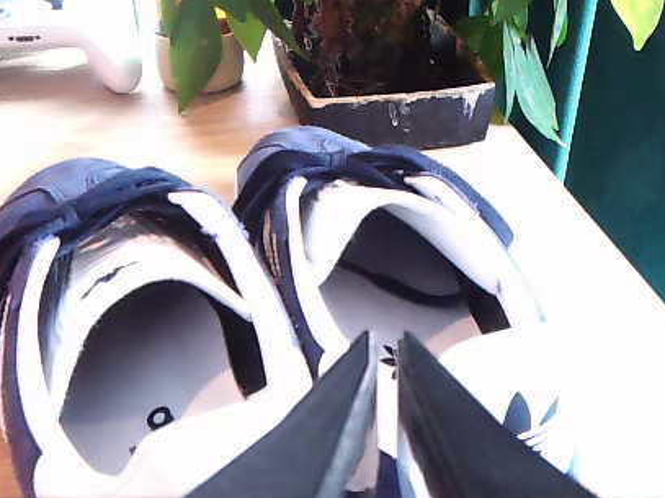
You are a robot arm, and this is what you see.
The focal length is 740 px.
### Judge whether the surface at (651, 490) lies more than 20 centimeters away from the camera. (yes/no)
yes

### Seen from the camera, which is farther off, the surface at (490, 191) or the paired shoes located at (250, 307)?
surface at (490, 191)

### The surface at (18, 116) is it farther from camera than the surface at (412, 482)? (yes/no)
yes

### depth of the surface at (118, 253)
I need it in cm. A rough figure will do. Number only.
25

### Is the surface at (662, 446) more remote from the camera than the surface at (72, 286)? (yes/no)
yes

